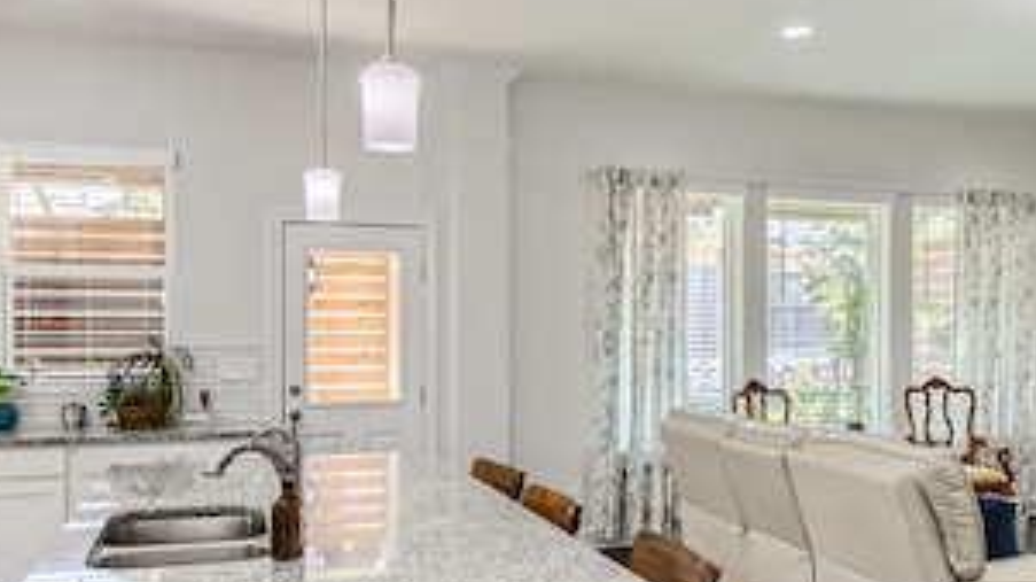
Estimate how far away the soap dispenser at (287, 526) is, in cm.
233.4
